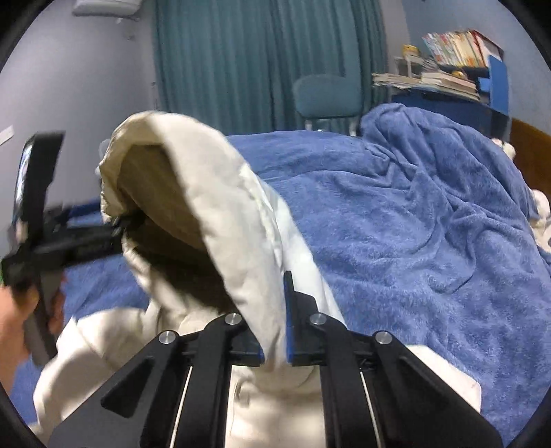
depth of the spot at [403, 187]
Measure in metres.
Somewhere near 0.427 m.
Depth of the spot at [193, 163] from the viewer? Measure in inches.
About 3.9 in.
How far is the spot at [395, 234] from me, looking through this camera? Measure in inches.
13.2 in or so.
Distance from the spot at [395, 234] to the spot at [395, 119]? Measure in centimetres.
They're about 35.7 cm apart.
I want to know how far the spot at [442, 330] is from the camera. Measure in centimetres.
About 18.7 cm from the camera.
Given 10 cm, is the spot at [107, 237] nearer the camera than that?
No
